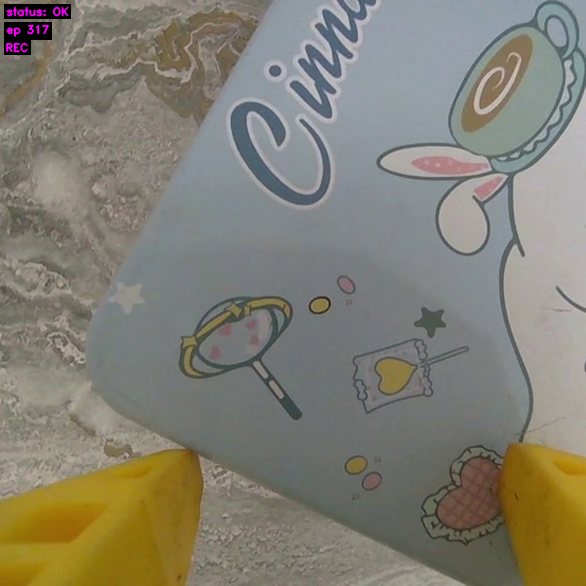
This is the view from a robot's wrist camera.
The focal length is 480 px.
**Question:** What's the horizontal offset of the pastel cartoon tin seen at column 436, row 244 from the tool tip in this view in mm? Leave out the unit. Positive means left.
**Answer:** -17

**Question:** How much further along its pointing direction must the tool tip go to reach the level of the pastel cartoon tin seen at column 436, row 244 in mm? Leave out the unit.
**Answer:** 24

